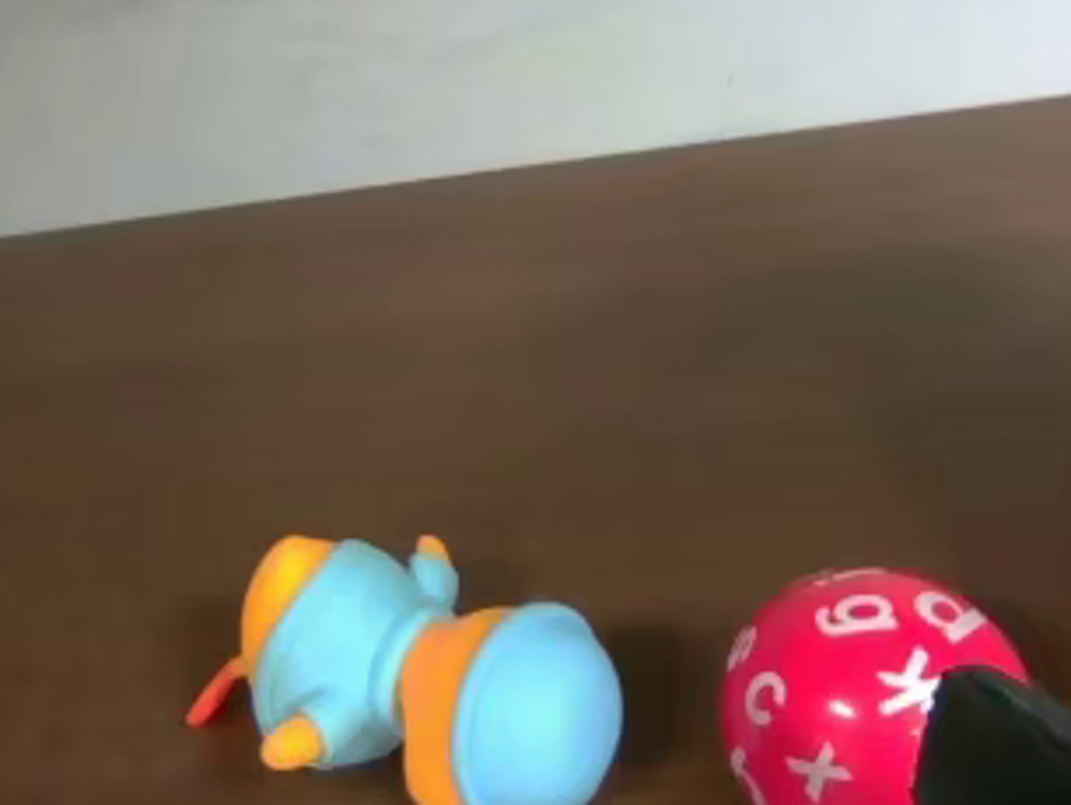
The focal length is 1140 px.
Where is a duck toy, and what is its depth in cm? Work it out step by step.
Pixel: (376, 673)
Opposite edges: (245, 601), (602, 770)
Apparent span = sqrt((602 - 245)^2 + (770 - 601)^2) = 395 px
True span ≈ 9.9 cm
Depth = focal length * true span / apparent span = 1140 * 9.9 / 395 = 28.6 cm
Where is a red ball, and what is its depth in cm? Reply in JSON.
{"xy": [845, 656], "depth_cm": 23.3}
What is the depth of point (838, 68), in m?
0.59
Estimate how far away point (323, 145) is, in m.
0.62
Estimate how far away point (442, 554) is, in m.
0.32
